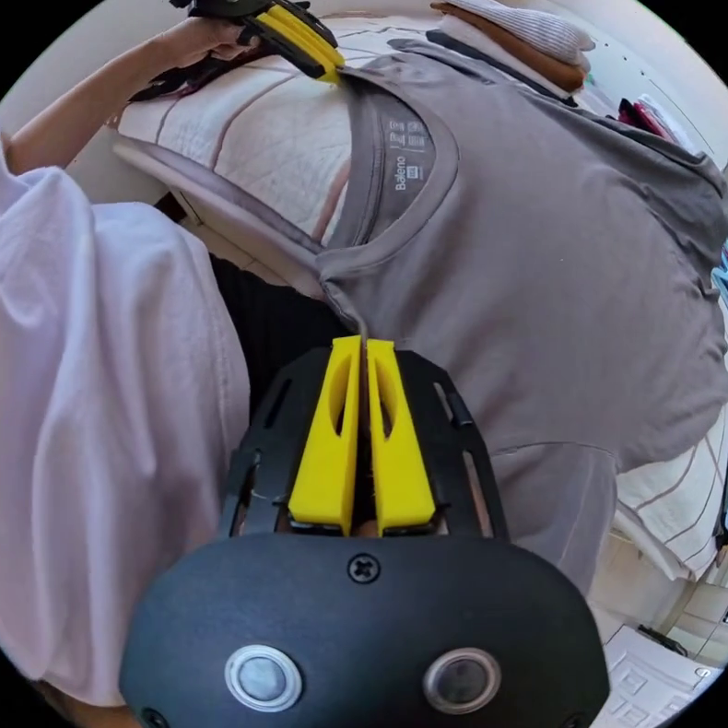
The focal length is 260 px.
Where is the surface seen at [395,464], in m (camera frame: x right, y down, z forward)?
(0.009, 0.029, 0.070)

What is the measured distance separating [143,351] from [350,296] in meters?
0.171

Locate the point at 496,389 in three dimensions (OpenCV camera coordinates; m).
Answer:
(0.107, 0.020, 0.192)

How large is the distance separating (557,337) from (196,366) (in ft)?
0.892

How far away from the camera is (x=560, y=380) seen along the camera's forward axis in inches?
7.19

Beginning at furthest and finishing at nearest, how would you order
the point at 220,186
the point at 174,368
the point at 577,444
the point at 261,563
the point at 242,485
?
the point at 220,186
the point at 577,444
the point at 174,368
the point at 242,485
the point at 261,563

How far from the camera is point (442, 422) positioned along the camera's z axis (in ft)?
0.265

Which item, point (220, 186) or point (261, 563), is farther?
point (220, 186)

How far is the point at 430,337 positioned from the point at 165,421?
194mm

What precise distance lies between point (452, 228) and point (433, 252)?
0.089 ft

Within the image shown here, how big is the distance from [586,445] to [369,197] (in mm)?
301

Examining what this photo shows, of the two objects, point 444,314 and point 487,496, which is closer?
point 487,496

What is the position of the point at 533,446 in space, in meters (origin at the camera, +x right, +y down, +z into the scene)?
(0.135, 0.065, 0.174)

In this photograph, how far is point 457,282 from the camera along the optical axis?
0.691ft

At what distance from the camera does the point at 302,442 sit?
0.247ft

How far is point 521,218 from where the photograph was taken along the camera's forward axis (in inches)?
7.46

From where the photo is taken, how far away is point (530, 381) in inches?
7.37

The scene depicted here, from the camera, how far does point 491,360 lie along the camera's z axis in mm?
197

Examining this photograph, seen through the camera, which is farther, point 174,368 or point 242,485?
point 174,368

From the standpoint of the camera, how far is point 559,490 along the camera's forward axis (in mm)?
163

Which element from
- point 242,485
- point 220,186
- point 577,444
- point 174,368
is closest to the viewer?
point 242,485

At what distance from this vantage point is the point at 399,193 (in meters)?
0.207

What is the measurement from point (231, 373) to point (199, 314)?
4.1 cm
